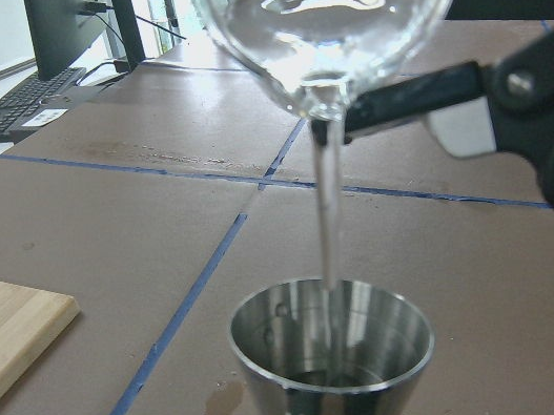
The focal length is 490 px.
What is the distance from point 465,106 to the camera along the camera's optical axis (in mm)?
111

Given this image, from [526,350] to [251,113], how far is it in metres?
0.532

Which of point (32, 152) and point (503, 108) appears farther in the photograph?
point (32, 152)

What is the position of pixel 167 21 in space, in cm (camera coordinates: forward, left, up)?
(128.8, 28.2, 48.0)

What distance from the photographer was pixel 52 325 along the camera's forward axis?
38.5cm

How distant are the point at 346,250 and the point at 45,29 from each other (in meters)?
0.691

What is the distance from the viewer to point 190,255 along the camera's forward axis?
0.470m

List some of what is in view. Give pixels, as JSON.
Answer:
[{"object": "steel jigger", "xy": [333, 376]}]

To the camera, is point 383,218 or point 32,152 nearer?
point 383,218

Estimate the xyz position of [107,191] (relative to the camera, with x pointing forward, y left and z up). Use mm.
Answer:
(588, 202, 19)

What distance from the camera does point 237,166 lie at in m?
0.618

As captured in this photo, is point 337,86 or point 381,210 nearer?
point 337,86

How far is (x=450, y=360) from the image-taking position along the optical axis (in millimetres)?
342

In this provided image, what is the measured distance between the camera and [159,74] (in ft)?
3.181

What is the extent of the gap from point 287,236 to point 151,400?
0.207 m

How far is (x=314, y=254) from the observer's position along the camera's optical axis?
45.6cm

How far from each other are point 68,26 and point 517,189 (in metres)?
0.833

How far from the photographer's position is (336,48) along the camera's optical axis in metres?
0.115
